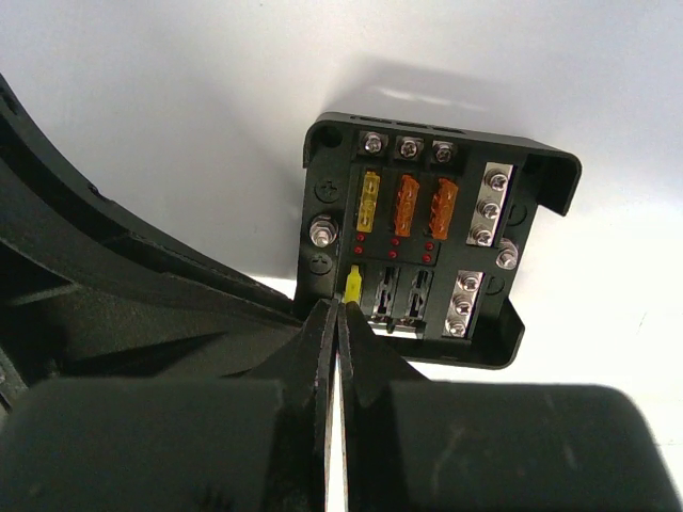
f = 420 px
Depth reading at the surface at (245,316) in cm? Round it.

I'd say 13 cm.

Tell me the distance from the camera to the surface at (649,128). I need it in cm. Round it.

Somewhere near 16 cm.

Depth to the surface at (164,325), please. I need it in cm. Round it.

It's about 12 cm away.

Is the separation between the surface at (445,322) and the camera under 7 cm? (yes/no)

no

